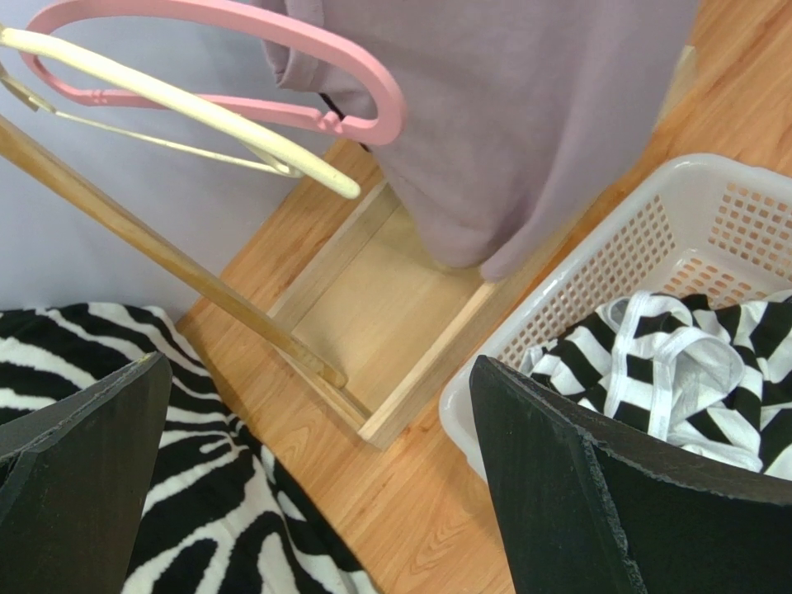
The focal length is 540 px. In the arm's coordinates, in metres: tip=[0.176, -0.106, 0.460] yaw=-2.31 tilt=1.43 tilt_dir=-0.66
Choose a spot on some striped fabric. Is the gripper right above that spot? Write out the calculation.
Striped fabric: at (720, 380)
Going straight down, the gripper lands at: (562, 541)
Gap right in the picture: about 0.147 m
Gap up in the picture: about 0.094 m
Picture right, in the arm's axes = (cos(yaw), sin(yaw)) = (cos(-2.31), sin(-2.31)) = (-0.674, -0.739)
Picture up, in the arm's axes = (-sin(yaw), cos(yaw)) = (0.739, -0.674)
Move = gap right * picture right + gap up * picture up = 0.147 * (-0.674, -0.739) + 0.094 * (0.739, -0.674) = (-0.030, -0.172) m
Goal = tip + move = (0.176, -0.106) + (-0.030, -0.172) = (0.146, -0.278) m
Distance to move = sqrt((-0.030)^2 + (-0.172)^2) = 0.175 m
Lined up (within 0.02 m)? 0.175 >= 0.02, so no
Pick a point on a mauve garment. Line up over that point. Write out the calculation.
Mauve garment: at (533, 77)
Going straight down, the gripper lands at: (562, 541)
Gap right in the picture: about 0.078 m (measured in the arm's xy plane; from this camera angle, the point appears left of the landing spot)
Gap up in the picture: about 0.282 m
Picture right, in the arm's axes = (cos(yaw), sin(yaw)) = (cos(-2.31), sin(-2.31)) = (-0.674, -0.739)
Picture up, in the arm's axes = (-sin(yaw), cos(yaw)) = (0.739, -0.674)
Move = gap right * picture right + gap up * picture up = 0.078 * (-0.674, -0.739) + 0.282 * (0.739, -0.674) = (0.156, -0.248) m
Goal = tip + move = (0.176, -0.106) + (0.156, -0.248) = (0.332, -0.354) m
Distance to move = sqrt(0.156^2 + (-0.248)^2) = 0.293 m
Already lined up (within 0.02 m)? 0.293 >= 0.02, so no
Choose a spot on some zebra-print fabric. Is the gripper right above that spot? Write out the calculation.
Zebra-print fabric: at (236, 535)
Going straight down, the gripper lands at: (562, 541)
Gap right in the picture: about -0.275 m
Gap up in the picture: about 0.006 m
Picture right, in the arm's axes = (cos(yaw), sin(yaw)) = (cos(-2.31), sin(-2.31)) = (-0.674, -0.739)
Picture up, in the arm's axes = (-sin(yaw), cos(yaw)) = (0.739, -0.674)
Move = gap right * picture right + gap up * picture up = -0.275 * (-0.674, -0.739) + 0.006 * (0.739, -0.674) = (0.190, 0.199) m
Goal = tip + move = (0.176, -0.106) + (0.190, 0.199) = (0.366, 0.093) m
Distance to move = sqrt(0.190^2 + 0.199^2) = 0.275 m
Lined up (within 0.02 m)? 0.275 >= 0.02, so no
